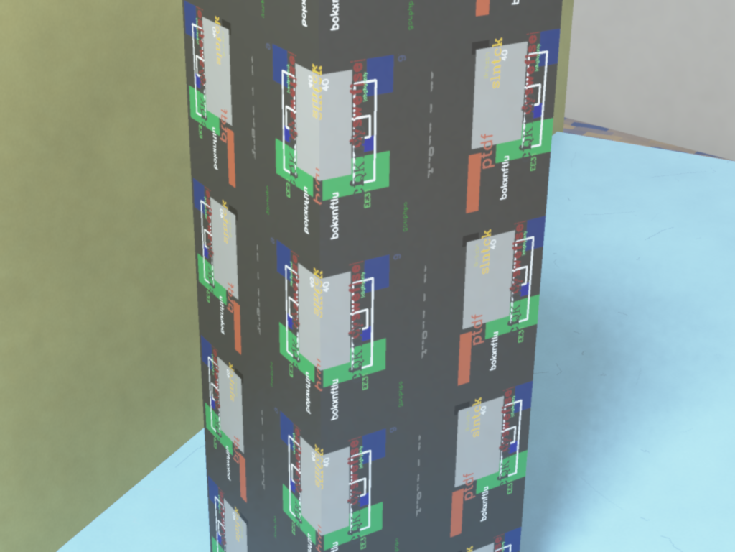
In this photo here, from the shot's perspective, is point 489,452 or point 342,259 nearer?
point 342,259

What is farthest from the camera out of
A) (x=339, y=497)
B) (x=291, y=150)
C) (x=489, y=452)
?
(x=489, y=452)

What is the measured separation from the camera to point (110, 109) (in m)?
0.393

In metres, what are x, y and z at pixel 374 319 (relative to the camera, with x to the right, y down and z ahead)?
(0.002, 0.011, 0.317)

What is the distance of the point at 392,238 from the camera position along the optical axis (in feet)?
1.017

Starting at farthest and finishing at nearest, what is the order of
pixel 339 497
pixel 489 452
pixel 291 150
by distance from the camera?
pixel 489 452
pixel 339 497
pixel 291 150

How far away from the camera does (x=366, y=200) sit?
30.1cm

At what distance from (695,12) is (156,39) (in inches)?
126.95

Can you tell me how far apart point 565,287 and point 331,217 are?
0.321m

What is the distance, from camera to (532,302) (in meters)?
0.344

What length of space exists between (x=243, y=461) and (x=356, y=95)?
0.430ft

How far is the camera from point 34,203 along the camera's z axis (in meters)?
0.370

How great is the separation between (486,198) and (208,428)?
125 millimetres

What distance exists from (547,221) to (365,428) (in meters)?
0.365

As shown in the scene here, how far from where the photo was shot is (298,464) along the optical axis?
13.29 inches

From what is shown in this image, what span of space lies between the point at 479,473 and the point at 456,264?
0.226 ft

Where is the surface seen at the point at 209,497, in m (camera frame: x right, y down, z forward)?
(-0.051, 0.071, 0.404)

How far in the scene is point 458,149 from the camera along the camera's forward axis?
310 millimetres

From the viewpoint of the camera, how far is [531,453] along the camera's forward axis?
472 millimetres

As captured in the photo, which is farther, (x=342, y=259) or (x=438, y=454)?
(x=438, y=454)

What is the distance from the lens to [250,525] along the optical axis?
378 mm

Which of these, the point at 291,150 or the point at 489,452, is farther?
the point at 489,452

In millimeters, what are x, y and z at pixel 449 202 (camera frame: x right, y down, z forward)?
(21, -18, 315)
